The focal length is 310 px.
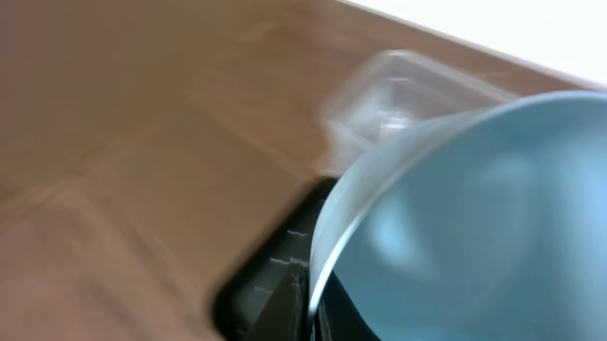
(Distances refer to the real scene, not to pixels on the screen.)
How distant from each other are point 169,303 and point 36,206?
24.9cm

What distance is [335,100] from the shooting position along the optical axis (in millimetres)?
451

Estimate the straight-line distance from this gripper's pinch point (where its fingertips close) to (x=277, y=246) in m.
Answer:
0.251

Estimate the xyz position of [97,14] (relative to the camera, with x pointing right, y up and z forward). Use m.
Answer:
(-0.249, 0.187, 0.363)

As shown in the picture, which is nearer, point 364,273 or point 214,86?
point 364,273

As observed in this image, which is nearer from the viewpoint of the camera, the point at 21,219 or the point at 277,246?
the point at 277,246

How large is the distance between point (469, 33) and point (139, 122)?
0.522m

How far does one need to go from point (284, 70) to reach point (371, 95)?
18.3 cm

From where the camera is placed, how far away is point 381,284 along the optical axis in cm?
13.2

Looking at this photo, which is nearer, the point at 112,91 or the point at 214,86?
the point at 112,91

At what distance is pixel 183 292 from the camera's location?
1.068 ft

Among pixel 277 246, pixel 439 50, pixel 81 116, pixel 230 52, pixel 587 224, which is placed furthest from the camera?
pixel 230 52

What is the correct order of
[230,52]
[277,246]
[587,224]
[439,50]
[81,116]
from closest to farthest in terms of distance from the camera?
[587,224], [277,246], [81,116], [439,50], [230,52]

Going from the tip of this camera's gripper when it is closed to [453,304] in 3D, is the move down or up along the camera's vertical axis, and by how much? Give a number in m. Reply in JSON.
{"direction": "down", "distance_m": 0.027}

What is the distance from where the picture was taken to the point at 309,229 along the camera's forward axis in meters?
0.345

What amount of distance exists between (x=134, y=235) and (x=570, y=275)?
1.309 ft

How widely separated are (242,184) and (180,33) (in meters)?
0.254

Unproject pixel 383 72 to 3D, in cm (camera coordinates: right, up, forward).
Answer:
(9.3, 11.7, 36.6)

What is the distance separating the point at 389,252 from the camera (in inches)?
5.19

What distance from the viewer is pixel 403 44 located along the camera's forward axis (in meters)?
0.502

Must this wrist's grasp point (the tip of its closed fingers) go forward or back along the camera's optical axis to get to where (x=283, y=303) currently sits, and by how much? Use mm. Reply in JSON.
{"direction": "back", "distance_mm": 28}

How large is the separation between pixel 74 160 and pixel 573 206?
1.767 ft

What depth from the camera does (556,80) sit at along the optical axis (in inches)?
16.67

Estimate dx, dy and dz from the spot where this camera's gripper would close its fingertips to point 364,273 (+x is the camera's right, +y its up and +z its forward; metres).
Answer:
(0.025, -0.009, 0.033)

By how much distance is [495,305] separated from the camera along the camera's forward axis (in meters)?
0.137

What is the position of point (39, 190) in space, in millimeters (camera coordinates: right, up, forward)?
(-364, -27, 416)

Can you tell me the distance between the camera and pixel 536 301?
13.3 cm
